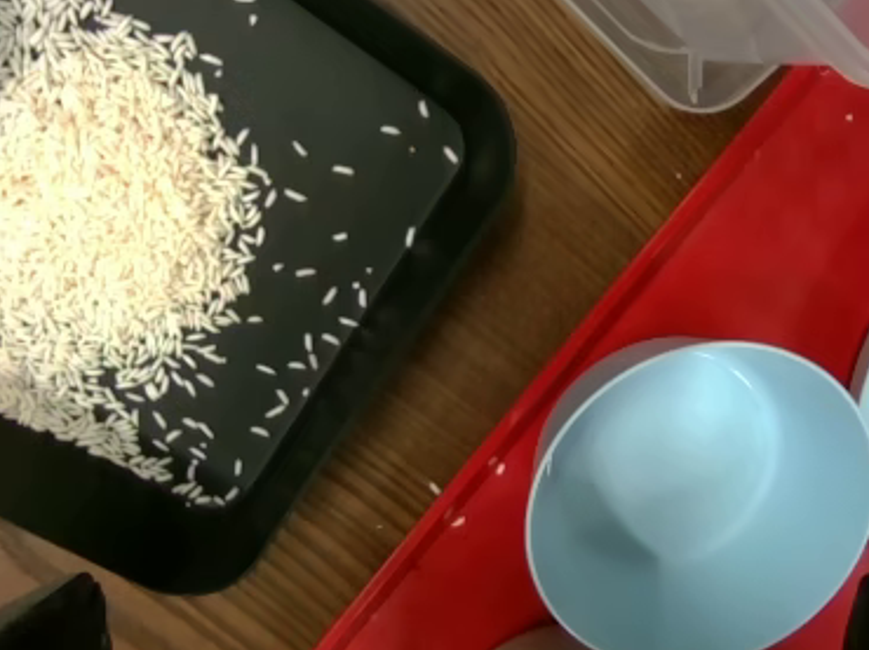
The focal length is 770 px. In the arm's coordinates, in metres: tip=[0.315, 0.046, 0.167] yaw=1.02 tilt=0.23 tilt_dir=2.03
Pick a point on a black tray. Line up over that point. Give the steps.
Black tray: at (332, 69)
Going straight down, the gripper lands at: (419, 320)
Error right in the image ≈ -0.026 m
Error up in the image ≈ 0.079 m
Image right, in the arm's axes = (cos(yaw), sin(yaw)) = (cos(1.02), sin(1.02)) = (0.523, 0.852)
Image up, in the arm's axes = (-sin(yaw), cos(yaw)) = (-0.852, 0.523)
Move = error right * image right + error up * image up = -0.026 * (0.523, 0.852) + 0.079 * (-0.852, 0.523) = (-0.081, 0.019) m
Goal = tip + move = (0.315, 0.046) + (-0.081, 0.019) = (0.234, 0.065) m
Length of the move = sqrt((-0.081)^2 + 0.019^2) = 0.083 m
Already lined up (within 0.02 m)? 0.083 >= 0.02, so no
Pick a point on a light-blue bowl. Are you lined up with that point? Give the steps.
Light-blue bowl: at (703, 496)
Going straight down, the gripper lands at: (419, 320)
Error right in the image ≈ 0.109 m
Error up in the image ≈ -0.076 m
Image right, in the arm's axes = (cos(yaw), sin(yaw)) = (cos(1.02), sin(1.02)) = (0.523, 0.852)
Image up, in the arm's axes = (-sin(yaw), cos(yaw)) = (-0.852, 0.523)
Move = error right * image right + error up * image up = 0.109 * (0.523, 0.852) + (-0.076) * (-0.852, 0.523) = (0.122, 0.053) m
Goal = tip + move = (0.315, 0.046) + (0.122, 0.053) = (0.437, 0.099) m
Length of the move = sqrt(0.122^2 + 0.053^2) = 0.133 m
Lined up (within 0.02 m)? 0.133 >= 0.02, so no
